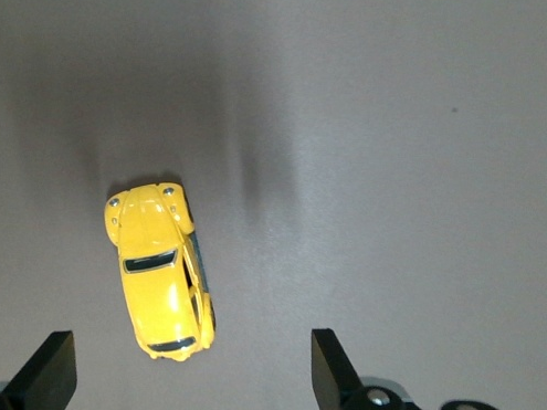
remaining TCP advance to the yellow beetle car at 149,227? Use a full sentence.
Along the tool axis, the yellow beetle car at 149,227 sits beyond the tool tip by 6.0 centimeters.
Within 2 centimeters, is the end effector aimed at the yellow beetle car at 149,227? Yes or no?
no
